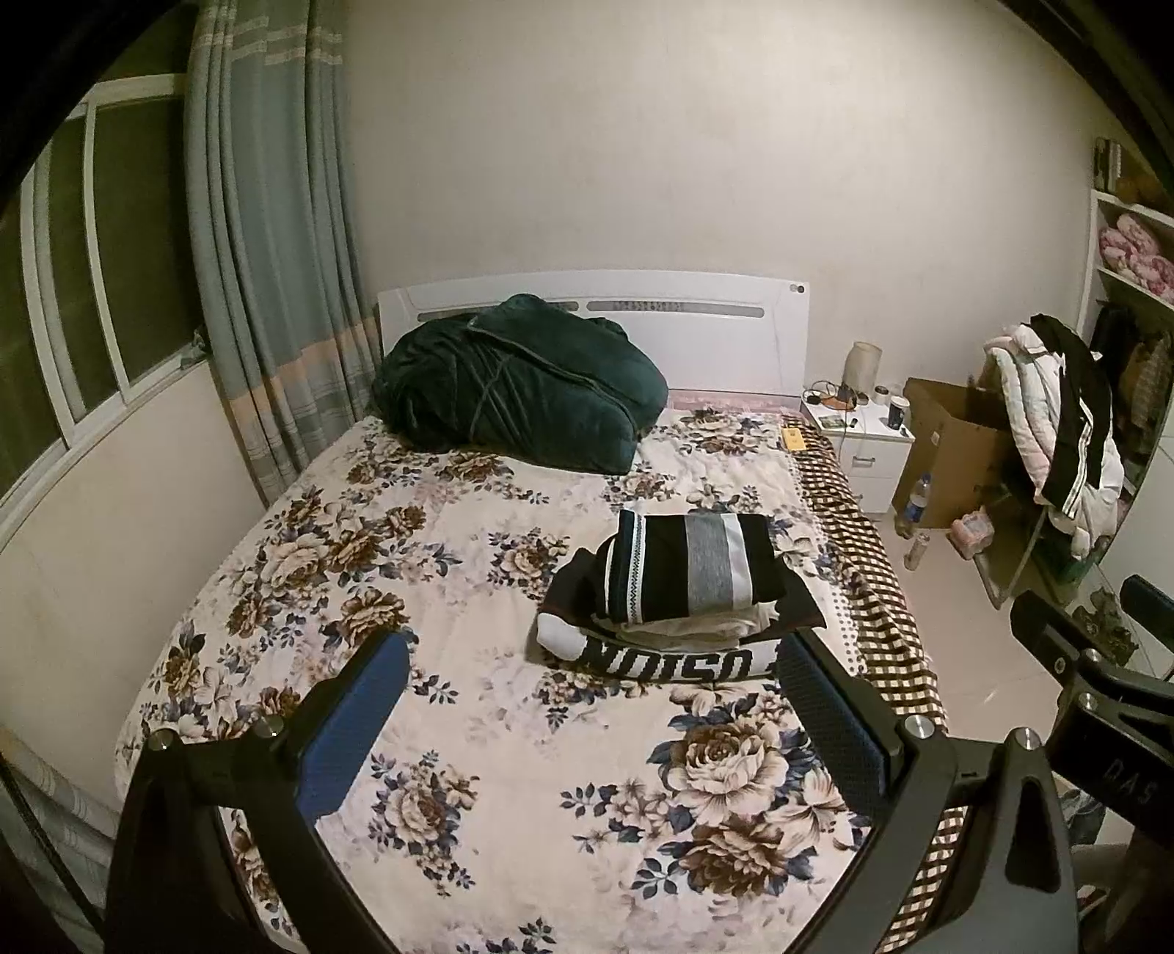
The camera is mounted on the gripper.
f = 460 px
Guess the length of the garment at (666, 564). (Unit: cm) ~31.8cm.
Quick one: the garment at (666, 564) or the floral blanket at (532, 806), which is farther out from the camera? The garment.
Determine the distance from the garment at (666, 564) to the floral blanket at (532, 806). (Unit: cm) ~46.2cm.
